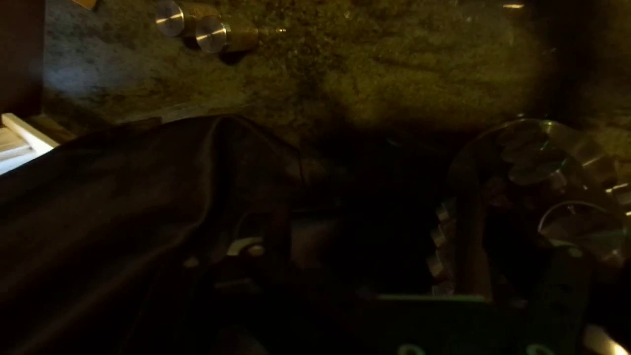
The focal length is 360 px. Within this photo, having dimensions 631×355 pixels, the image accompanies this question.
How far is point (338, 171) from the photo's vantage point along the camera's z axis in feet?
1.772

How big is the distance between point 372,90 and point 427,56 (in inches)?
3.11

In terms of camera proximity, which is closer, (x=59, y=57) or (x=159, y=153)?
(x=159, y=153)

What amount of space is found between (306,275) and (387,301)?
2.2cm

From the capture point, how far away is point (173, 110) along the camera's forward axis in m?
0.622

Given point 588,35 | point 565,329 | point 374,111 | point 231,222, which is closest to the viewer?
point 565,329

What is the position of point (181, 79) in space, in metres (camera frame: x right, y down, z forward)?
(-0.222, -0.162, 0.589)

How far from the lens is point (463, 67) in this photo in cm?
43.4

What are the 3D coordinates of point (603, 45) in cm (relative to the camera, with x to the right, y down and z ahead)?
(30.1, -14.1, 38.3)

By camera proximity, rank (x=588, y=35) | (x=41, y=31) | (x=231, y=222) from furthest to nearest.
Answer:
(x=41, y=31)
(x=231, y=222)
(x=588, y=35)

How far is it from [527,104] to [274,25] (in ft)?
1.102

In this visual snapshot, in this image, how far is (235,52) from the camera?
0.528 meters

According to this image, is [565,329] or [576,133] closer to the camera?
[565,329]

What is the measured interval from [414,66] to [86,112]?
61.8 centimetres

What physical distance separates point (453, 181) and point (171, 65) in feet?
1.535

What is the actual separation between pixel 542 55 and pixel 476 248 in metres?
0.266

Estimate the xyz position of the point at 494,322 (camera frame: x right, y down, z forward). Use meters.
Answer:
(0.043, 0.035, 0.088)

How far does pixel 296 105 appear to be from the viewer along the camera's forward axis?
524 mm

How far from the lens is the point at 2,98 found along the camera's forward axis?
686 millimetres

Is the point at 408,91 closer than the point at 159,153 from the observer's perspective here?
Yes

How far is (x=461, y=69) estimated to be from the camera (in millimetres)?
436

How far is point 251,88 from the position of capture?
0.543m

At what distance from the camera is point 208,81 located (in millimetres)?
568
